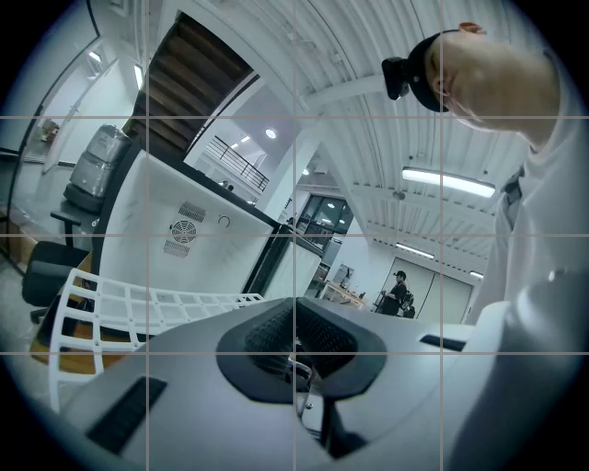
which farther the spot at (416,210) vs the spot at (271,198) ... spot at (416,210)
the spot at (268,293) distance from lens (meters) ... 0.42
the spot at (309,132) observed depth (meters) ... 1.54
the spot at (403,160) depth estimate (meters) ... 1.55
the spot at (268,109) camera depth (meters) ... 2.12
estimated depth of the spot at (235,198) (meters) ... 0.31
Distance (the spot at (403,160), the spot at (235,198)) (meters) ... 2.30
